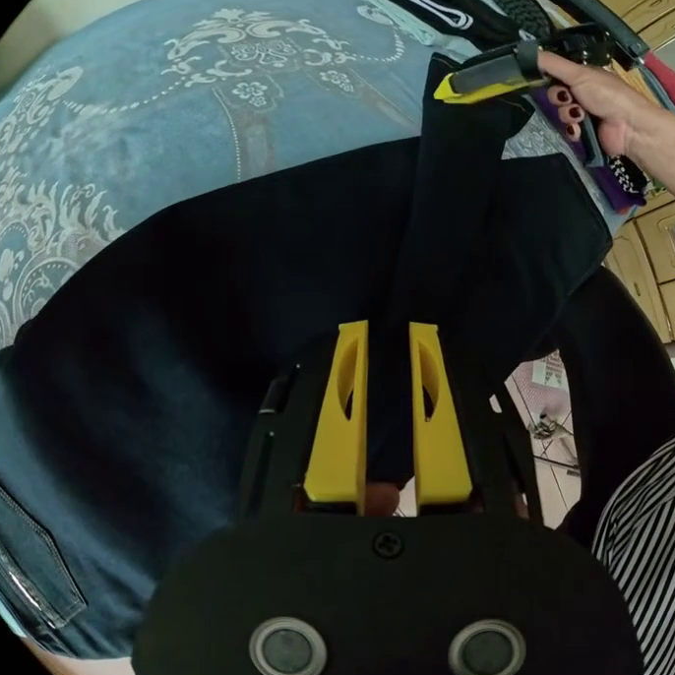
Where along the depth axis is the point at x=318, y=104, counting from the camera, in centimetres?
30.5 centimetres

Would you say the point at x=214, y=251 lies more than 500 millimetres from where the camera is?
no

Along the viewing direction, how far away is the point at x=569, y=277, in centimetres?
34.5 centimetres

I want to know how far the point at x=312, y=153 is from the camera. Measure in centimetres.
29.0 centimetres

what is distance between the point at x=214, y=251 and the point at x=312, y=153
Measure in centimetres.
17.6 centimetres

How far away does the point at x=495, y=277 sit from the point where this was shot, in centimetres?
29.0 centimetres

